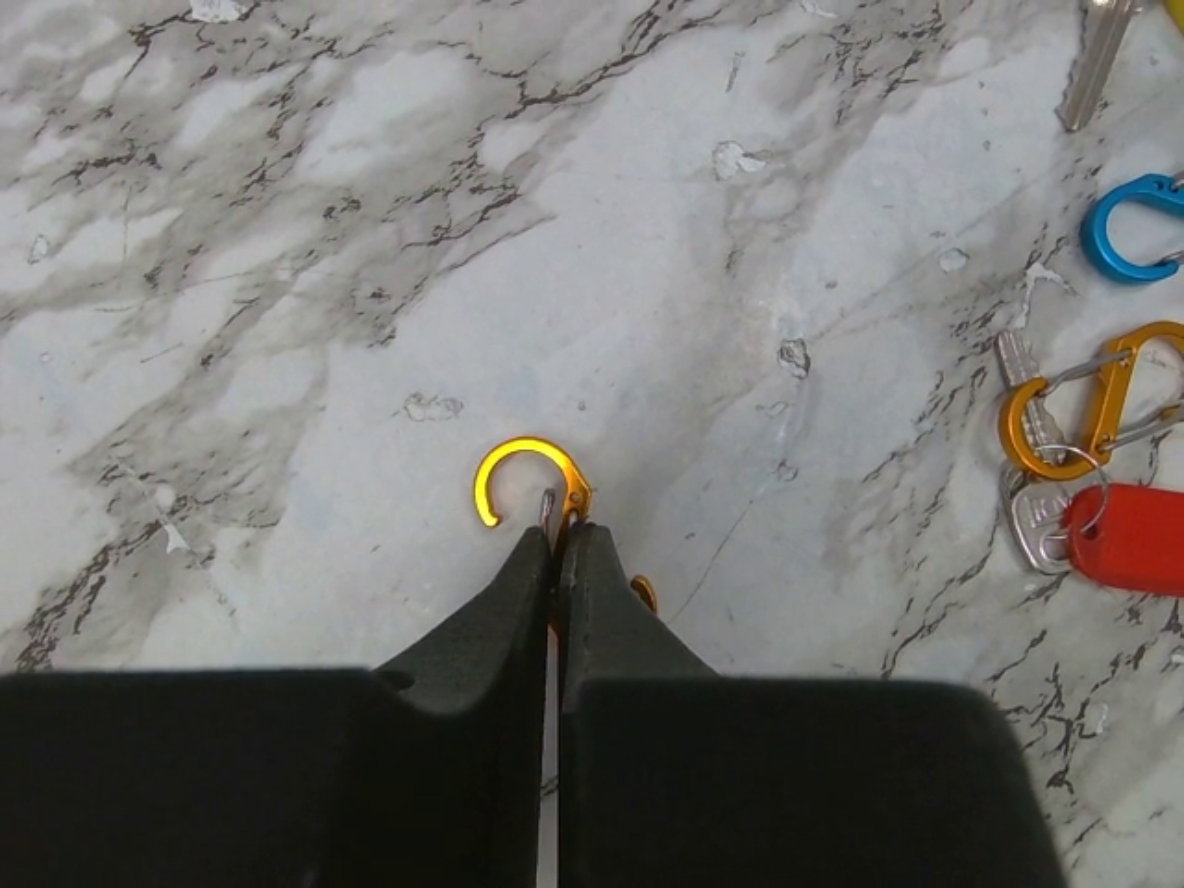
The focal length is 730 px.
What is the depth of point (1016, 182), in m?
0.159
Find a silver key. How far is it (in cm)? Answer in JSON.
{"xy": [1107, 36], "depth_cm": 16.1}
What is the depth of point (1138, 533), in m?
0.151
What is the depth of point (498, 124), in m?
0.159
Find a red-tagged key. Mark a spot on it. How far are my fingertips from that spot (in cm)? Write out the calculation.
Where the fingertips would meet: pixel (563, 544), depth ≈ 14.9 cm
Red-tagged key: pixel (1133, 550), depth ≈ 15.0 cm
Ahead = object depth - fingertip depth = 15.0 - 14.9 = 0.1 cm
Right of the fingertips ≈ 11.9 cm
Down from the fingertips ≈ 0.2 cm
Total distance = sqrt(ahead^2 + right^2 + down^2) = sqrt(0.1^2 + 11.9^2 + 0.2^2) = 11.9 cm
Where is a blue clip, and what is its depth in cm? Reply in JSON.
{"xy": [1099, 248], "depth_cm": 15.4}
